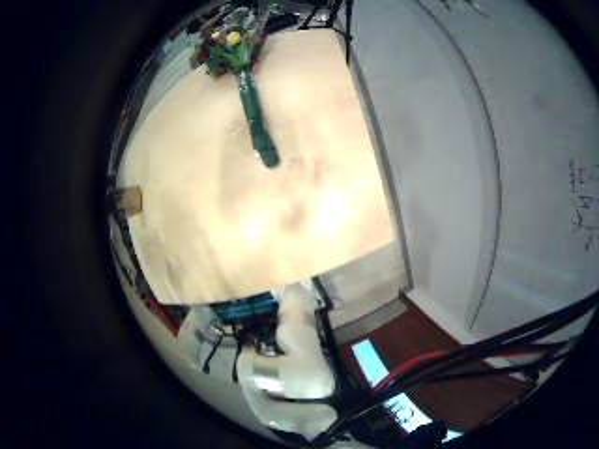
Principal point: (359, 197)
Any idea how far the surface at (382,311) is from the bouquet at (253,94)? Approx. 6 feet
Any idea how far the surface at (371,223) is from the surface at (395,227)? Approx. 3 feet
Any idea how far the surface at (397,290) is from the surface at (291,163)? Approx. 6 feet
